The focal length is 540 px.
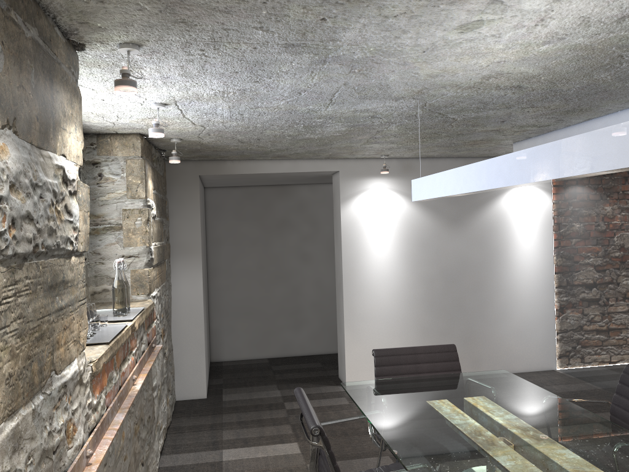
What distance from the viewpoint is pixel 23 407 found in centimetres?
128

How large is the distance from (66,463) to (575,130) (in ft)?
11.6

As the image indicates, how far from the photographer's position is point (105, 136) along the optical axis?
347 cm

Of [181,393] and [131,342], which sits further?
[181,393]

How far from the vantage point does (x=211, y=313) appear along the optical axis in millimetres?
6268

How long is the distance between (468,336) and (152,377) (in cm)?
317

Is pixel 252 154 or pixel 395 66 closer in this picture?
pixel 395 66

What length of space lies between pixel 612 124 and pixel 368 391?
2.24 m

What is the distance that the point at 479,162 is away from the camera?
2.09 m

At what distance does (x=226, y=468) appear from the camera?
3452 mm

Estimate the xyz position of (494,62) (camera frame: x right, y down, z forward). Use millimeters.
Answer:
(731, -701, 2209)

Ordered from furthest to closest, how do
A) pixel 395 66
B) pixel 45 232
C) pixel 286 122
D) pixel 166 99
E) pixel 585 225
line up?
pixel 585 225, pixel 286 122, pixel 166 99, pixel 395 66, pixel 45 232

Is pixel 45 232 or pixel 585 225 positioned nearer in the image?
pixel 45 232

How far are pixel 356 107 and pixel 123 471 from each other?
2117 mm

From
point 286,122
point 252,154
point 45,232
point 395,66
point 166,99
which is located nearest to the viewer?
point 45,232

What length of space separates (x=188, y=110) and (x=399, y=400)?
1.81m

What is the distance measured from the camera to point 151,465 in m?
3.22

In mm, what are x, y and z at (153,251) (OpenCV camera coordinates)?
(-1090, 102, 3681)

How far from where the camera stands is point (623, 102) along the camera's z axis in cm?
303

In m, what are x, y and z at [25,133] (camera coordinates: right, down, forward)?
(-0.72, -0.25, 1.36)

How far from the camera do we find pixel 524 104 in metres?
3.00

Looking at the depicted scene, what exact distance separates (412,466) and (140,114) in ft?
7.31

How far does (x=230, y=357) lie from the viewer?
6.31 meters
